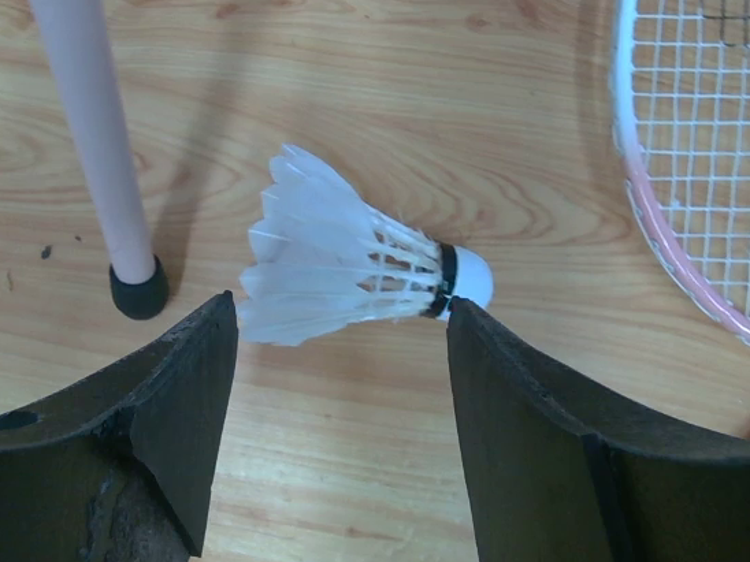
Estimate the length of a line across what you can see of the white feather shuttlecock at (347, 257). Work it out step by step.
Real size ≈ 8.5 cm
Opposite edges: (249, 240), (493, 284)
Size in pixels = √((493 - 249)² + (284 - 240)²) = 248 px
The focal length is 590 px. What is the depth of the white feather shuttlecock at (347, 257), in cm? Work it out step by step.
Distance from the camera = focal length · real size / size in pixels = 590 · 8.5 / 248 = 20.2 cm
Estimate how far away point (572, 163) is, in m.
0.223
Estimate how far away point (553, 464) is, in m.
0.075
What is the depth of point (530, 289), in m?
0.221
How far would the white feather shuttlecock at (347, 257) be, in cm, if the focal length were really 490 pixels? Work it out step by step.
Distance from the camera = focal length · real size / size in pixels = 490 · 8.5 / 248 = 16.8 cm
